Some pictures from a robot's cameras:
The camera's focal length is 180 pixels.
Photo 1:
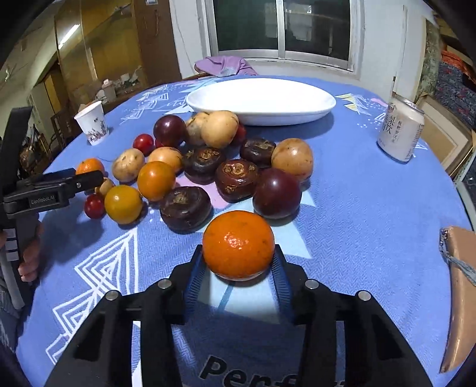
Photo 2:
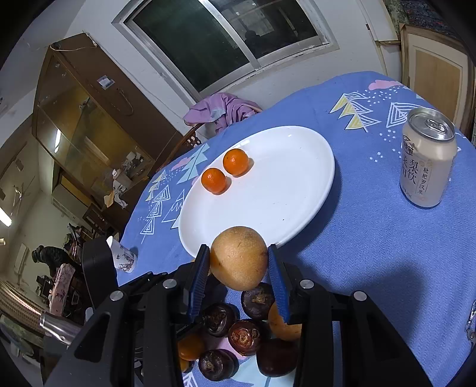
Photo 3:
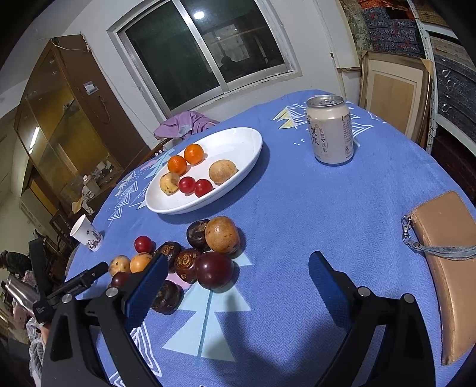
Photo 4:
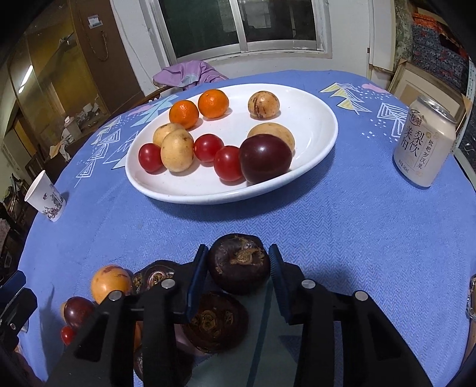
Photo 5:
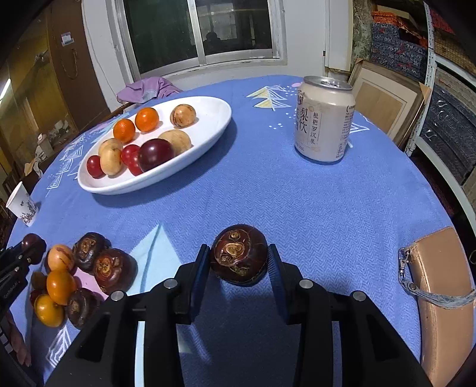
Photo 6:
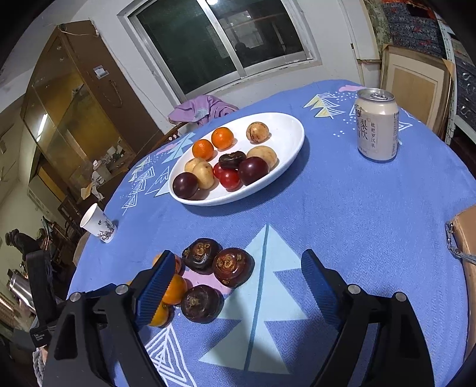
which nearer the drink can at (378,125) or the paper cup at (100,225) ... the drink can
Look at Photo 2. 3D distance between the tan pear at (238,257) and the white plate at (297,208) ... 4.9 inches
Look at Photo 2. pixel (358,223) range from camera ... 6.6 inches
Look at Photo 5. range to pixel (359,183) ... 6.6 inches
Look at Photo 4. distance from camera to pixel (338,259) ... 4.5 inches
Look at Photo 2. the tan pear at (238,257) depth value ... 4.6 inches
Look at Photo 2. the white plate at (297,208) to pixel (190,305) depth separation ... 5.8 inches
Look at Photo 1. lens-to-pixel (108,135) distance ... 12.5 inches
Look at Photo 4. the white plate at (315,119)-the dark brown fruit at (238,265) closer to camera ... the dark brown fruit
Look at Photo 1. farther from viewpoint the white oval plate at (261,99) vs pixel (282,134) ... the white oval plate at (261,99)
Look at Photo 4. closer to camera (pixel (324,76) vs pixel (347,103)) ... pixel (347,103)
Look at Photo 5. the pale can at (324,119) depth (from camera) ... 5.9 inches
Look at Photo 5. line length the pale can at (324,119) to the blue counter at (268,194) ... 3.7 inches
